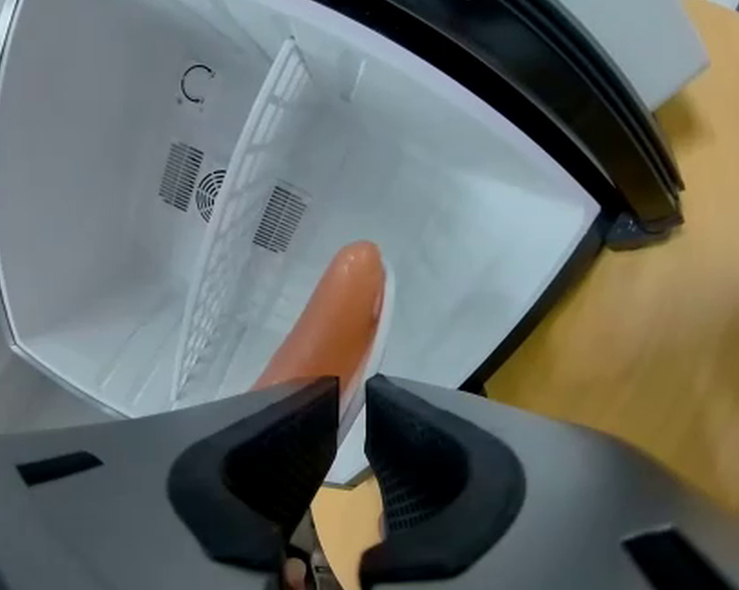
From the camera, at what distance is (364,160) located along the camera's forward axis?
1.008 ft

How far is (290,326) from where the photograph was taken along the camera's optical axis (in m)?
0.435

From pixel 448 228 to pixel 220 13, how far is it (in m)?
0.281

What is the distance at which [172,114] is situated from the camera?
0.803 ft

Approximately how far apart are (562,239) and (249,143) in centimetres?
21.7

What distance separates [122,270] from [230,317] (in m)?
0.185

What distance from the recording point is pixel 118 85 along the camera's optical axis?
15.8 centimetres

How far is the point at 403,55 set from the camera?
3.72 inches

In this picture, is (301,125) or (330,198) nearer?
(301,125)

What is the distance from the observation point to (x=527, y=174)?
0.506ft

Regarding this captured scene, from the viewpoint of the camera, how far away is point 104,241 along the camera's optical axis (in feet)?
0.876

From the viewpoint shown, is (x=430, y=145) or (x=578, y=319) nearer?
(x=578, y=319)

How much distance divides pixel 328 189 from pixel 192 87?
8.50 inches

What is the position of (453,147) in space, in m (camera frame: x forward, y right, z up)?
(0.212, 0.076, 0.127)

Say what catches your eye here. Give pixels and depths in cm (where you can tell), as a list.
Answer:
- plate [384,330]
- sausage [334,317]: 13.6 cm

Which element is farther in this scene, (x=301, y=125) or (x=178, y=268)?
(x=178, y=268)

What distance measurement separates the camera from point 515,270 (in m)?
0.197

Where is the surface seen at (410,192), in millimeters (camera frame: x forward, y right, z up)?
(333, 54, 130)
